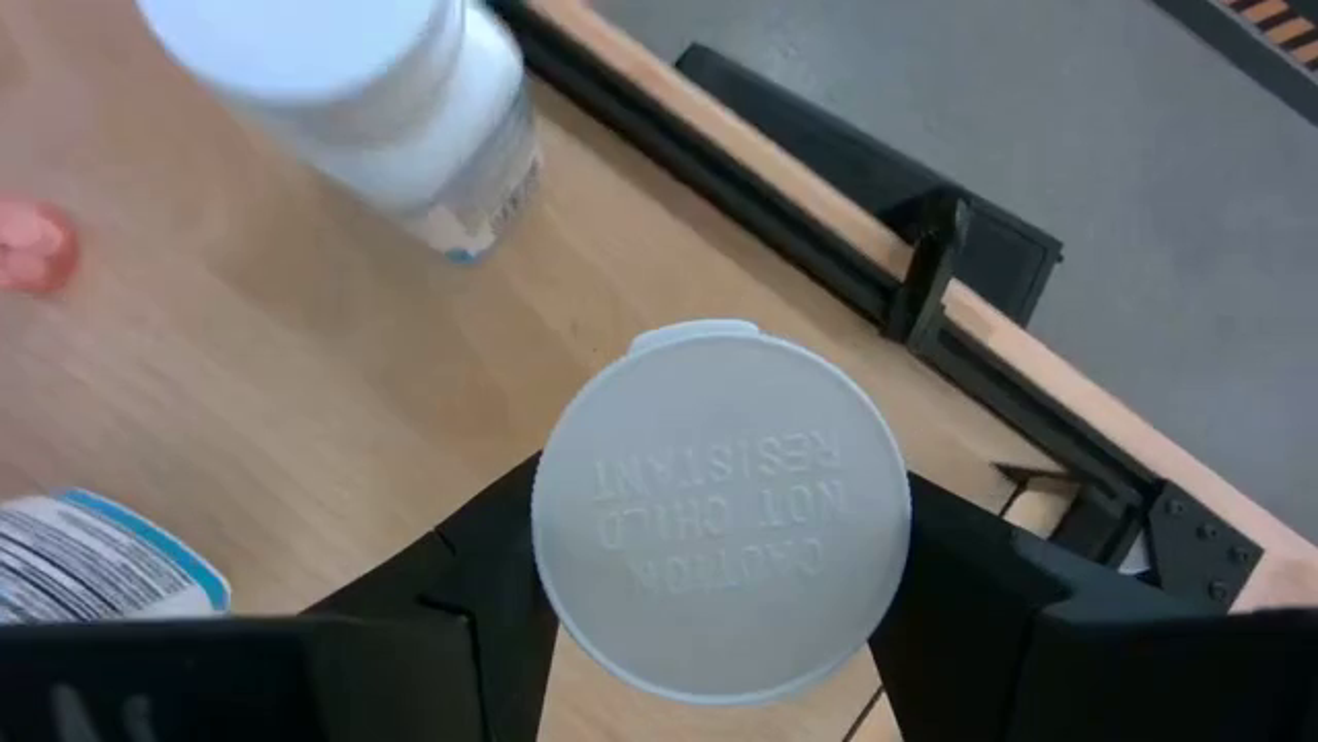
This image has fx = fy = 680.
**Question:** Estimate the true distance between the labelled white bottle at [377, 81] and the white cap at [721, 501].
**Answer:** 3.0 inches

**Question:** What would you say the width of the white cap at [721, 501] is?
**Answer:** 1.8 inches

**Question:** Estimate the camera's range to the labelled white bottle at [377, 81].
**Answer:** 3.8 inches

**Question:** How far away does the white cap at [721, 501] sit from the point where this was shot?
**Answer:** 3.1 inches

